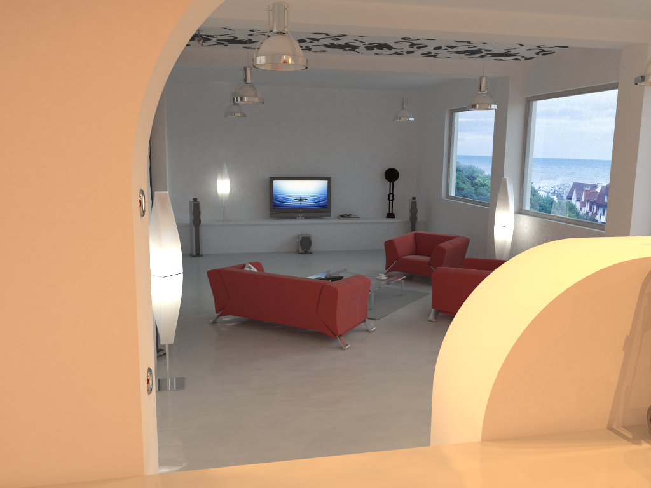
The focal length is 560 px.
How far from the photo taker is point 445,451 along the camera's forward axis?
219 cm

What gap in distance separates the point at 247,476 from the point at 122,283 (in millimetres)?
813

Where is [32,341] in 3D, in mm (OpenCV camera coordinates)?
(-967, 322, 1858)

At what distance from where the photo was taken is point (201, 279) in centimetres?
940

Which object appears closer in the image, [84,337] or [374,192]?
[84,337]

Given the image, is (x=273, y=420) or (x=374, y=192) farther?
(x=374, y=192)

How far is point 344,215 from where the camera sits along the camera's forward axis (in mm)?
12539

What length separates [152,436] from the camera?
7.55 feet

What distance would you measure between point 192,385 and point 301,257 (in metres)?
6.38

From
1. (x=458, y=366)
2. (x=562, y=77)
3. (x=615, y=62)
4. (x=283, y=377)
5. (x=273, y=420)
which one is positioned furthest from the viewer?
(x=562, y=77)

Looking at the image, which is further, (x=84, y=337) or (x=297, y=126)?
(x=297, y=126)

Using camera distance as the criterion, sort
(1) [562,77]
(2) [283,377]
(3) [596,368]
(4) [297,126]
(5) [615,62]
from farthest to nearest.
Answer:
(4) [297,126]
(1) [562,77]
(5) [615,62]
(2) [283,377]
(3) [596,368]

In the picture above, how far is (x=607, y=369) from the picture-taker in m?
2.35

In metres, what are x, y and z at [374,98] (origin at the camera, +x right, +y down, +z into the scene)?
(1.10, -3.25, 12.57)

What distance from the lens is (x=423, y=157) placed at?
41.5 ft

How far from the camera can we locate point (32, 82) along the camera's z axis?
1736mm

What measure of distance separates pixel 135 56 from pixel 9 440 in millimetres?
1343

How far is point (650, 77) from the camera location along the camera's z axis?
4.32 metres

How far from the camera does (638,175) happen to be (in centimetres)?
613

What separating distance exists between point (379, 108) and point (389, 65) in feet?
14.7

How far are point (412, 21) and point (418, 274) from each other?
4744 mm

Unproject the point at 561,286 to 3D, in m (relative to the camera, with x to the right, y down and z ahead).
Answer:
(0.95, 0.17, 2.28)

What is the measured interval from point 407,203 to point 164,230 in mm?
8933
